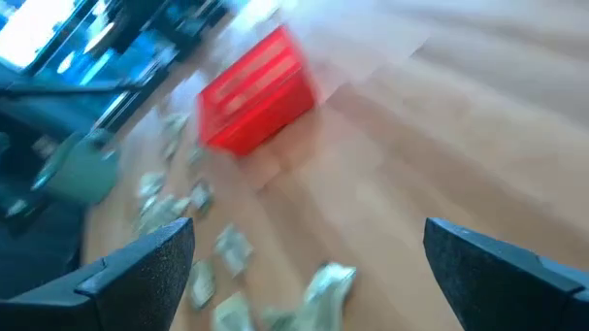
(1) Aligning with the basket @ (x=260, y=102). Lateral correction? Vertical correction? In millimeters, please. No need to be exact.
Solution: left by 36 and up by 10
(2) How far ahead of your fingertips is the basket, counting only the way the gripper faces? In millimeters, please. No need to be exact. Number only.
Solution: 254
